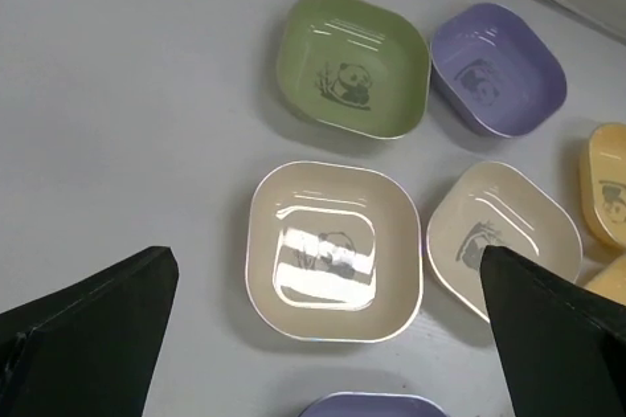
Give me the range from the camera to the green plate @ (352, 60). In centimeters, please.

Depth: 51.1cm.

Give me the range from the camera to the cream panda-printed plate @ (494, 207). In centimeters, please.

Depth: 50.7cm.

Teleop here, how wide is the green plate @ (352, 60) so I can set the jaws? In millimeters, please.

Around 143mm across.

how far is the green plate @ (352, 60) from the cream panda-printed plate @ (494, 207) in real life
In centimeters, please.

I'd say 20.1cm.

